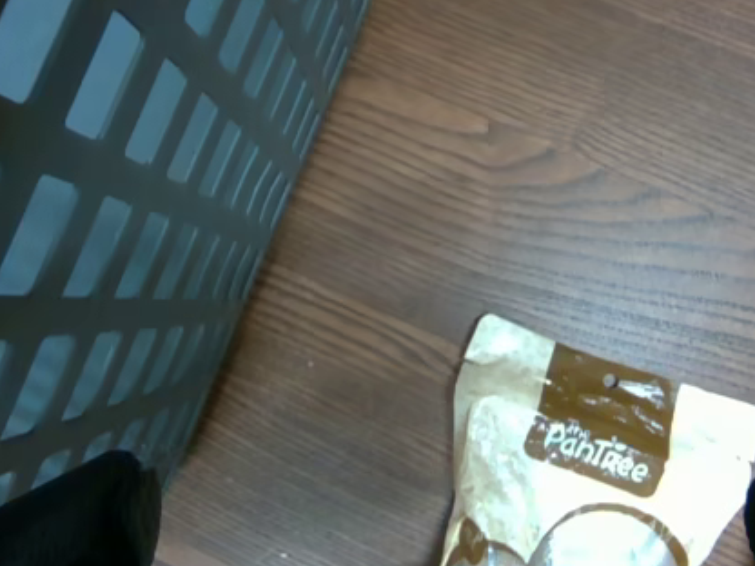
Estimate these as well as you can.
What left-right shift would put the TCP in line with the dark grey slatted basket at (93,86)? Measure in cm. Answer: left by 7.1cm
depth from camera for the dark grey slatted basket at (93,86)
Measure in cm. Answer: 12.3cm
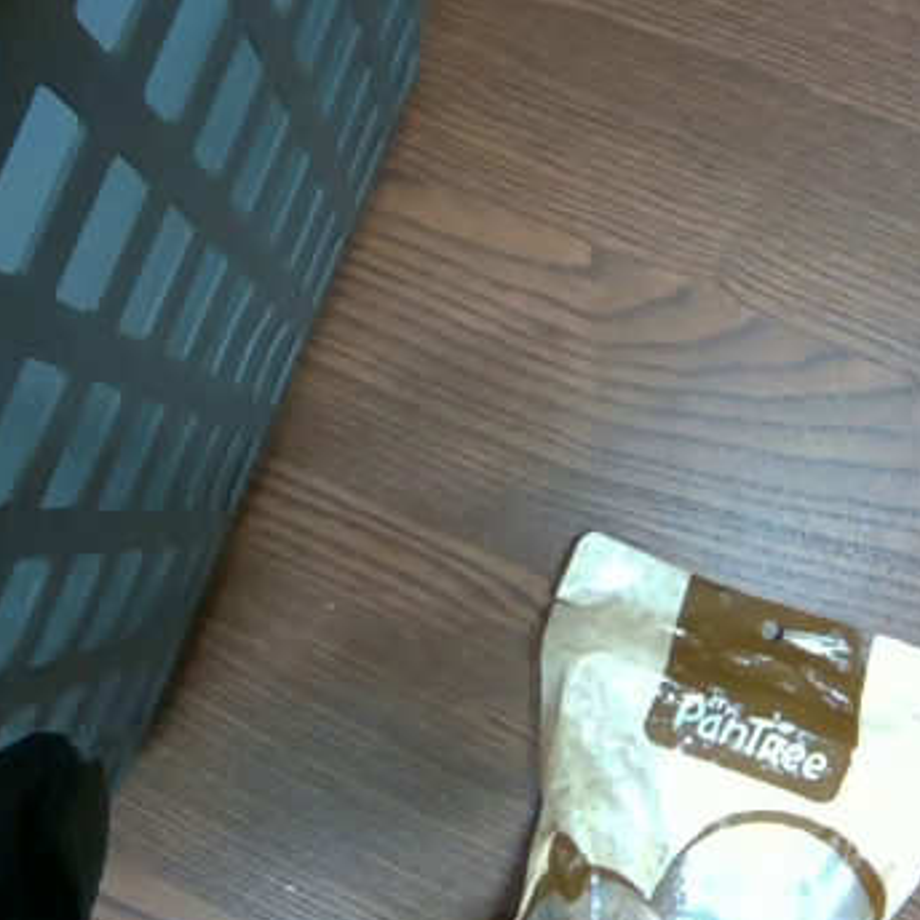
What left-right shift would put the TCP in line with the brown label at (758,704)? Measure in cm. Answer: right by 8.7cm
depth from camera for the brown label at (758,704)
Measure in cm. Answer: 30.2cm
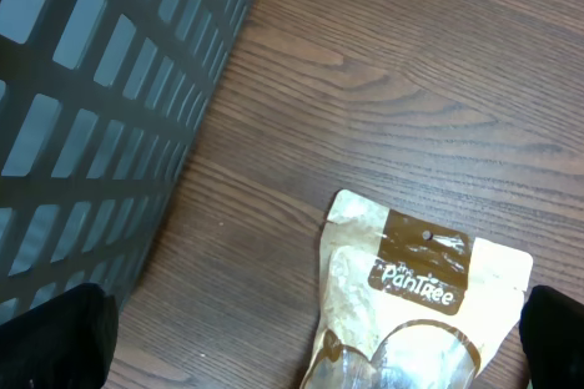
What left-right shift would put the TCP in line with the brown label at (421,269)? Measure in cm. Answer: right by 8.7cm
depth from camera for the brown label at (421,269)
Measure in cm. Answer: 30.2cm
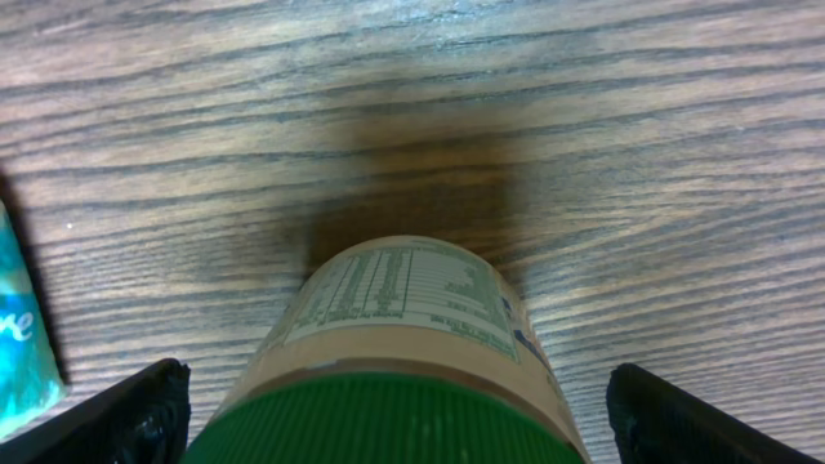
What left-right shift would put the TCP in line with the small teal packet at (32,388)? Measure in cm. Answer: left by 10.9cm
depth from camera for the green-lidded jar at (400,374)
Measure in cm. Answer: 6.0cm
